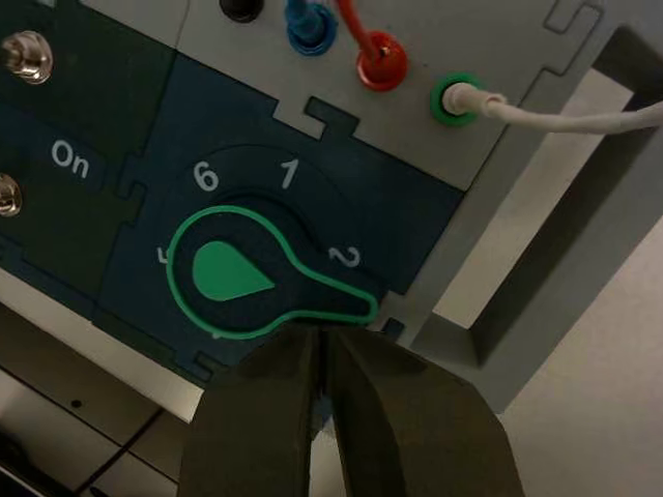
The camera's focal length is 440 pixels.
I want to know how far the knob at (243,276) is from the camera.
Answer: 5.2 inches
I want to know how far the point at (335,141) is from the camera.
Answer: 5.4 inches
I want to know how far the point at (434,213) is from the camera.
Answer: 5.4 inches
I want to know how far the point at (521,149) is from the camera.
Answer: 5.1 inches
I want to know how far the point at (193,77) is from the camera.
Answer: 5.5 inches
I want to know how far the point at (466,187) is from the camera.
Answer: 5.3 inches
